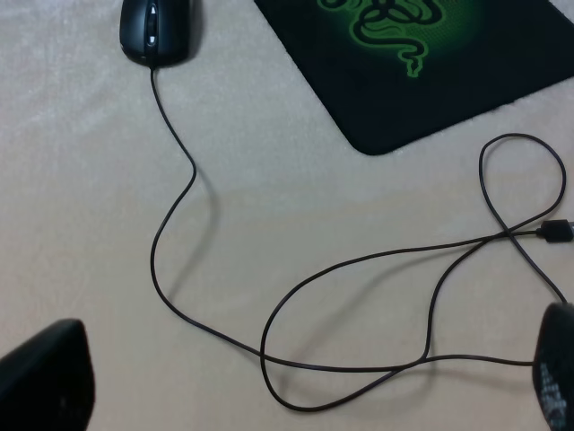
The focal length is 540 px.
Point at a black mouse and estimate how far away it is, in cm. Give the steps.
Location: (154, 26)
Edge pixels: (120, 34), (189, 34)
Apparent span = 189 - 120 = 69 px
True span ≈ 5.7 cm
Distance from the camera = focal length * true span / apparent span = 540 * 5.7 / 69 = 44.6 cm
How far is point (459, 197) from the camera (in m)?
0.399
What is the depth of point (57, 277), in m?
0.364
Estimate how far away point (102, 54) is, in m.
0.471
